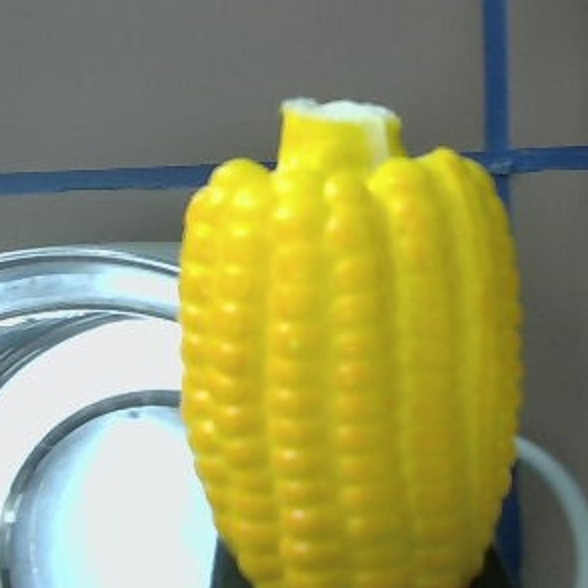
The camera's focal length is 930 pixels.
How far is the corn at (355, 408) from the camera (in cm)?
13.4
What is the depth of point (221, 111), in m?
0.405
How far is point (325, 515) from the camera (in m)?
0.125
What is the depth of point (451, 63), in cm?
39.1
